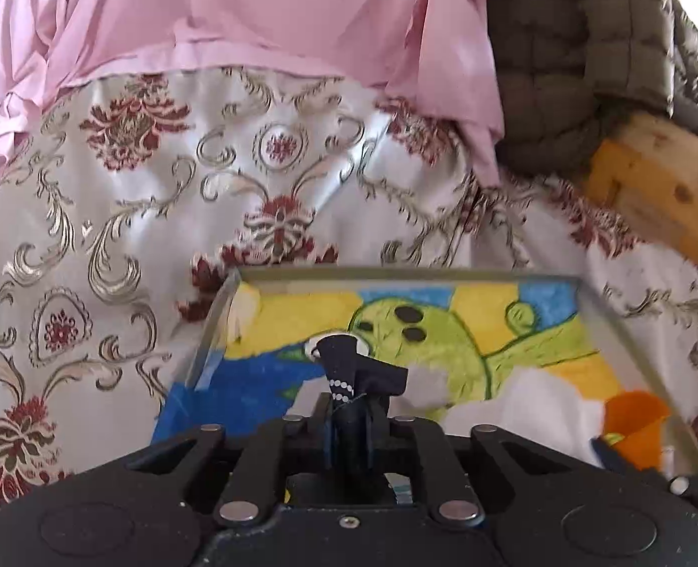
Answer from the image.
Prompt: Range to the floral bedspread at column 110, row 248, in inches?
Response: 11.8 in

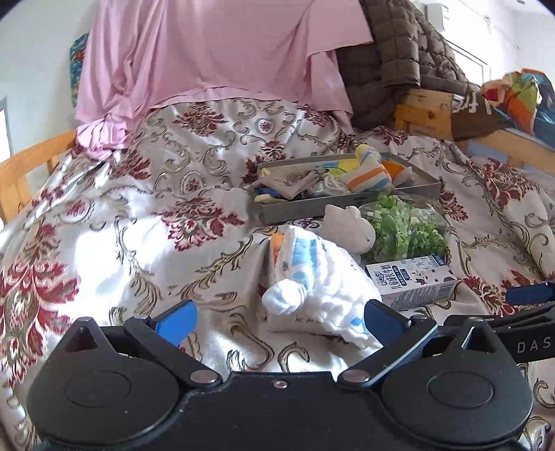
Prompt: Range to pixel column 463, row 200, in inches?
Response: 17.4 in

